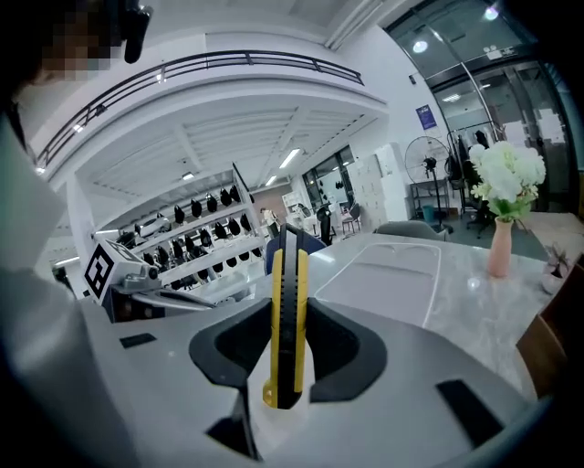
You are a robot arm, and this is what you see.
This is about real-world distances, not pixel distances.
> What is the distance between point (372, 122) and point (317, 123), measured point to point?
4.6 feet
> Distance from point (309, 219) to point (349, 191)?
6.2 feet
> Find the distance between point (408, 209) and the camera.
7.7 feet
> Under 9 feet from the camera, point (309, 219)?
no
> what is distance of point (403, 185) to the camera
7.4 feet
